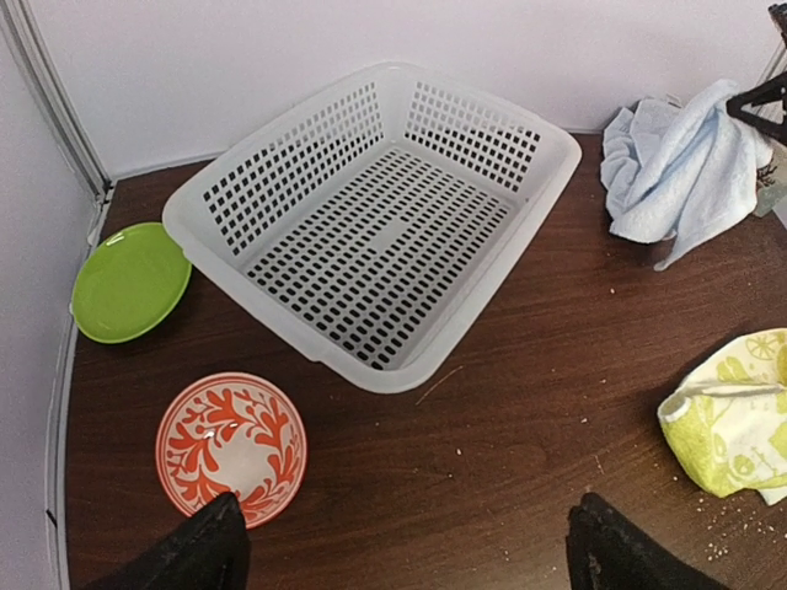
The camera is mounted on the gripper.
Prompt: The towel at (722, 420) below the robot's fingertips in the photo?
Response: no

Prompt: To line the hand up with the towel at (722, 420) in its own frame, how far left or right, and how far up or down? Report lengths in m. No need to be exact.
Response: 0.31 m right, 0.14 m down

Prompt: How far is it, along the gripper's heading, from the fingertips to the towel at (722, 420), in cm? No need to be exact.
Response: 18 cm

